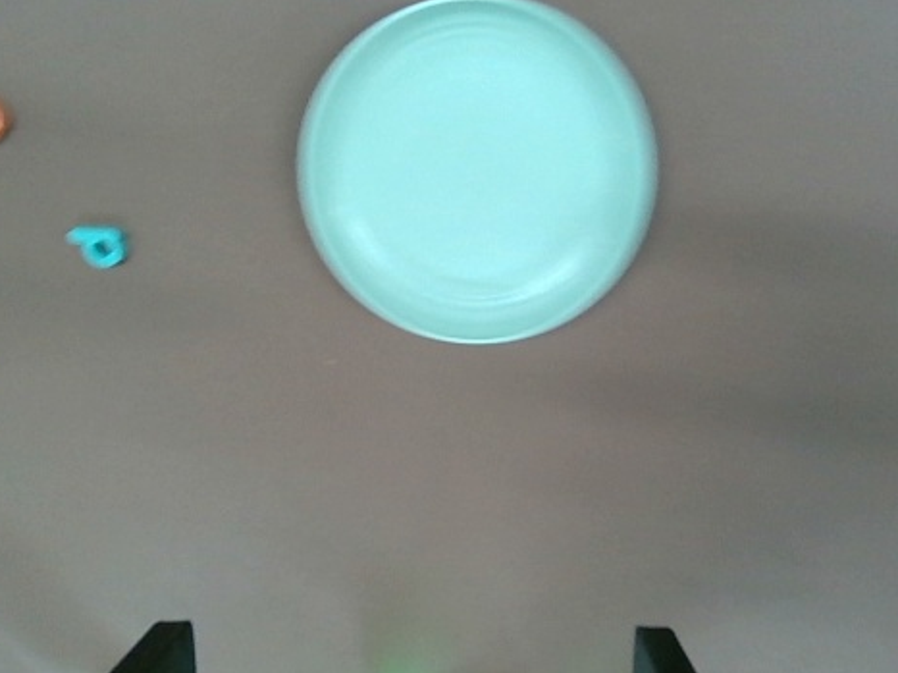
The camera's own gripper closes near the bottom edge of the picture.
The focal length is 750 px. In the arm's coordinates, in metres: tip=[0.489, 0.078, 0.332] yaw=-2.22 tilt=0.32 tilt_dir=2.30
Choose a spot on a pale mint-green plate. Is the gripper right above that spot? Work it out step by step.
Pale mint-green plate: pixel (476, 137)
Going straight down, the gripper lands at: (481, 245)
Gap right in the image ≈ -0.002 m
Gap up in the image ≈ 0.065 m
Image right, in the arm's axes = (cos(yaw), sin(yaw)) = (cos(-2.22), sin(-2.22)) = (-0.605, -0.797)
Image up, in the arm's axes = (-sin(yaw), cos(yaw)) = (0.797, -0.605)
Move = gap right × image right + gap up × image up = -0.002 × (-0.605, -0.797) + 0.065 × (0.797, -0.605) = (0.053, -0.038) m
Target = tip + move = (0.489, 0.078) + (0.053, -0.038) = (0.542, 0.040) m
Distance to move = √(0.053² + (-0.038)²) = 0.065 m
Lined up (within 0.02 m)? 0.065 ≥ 0.02, so no
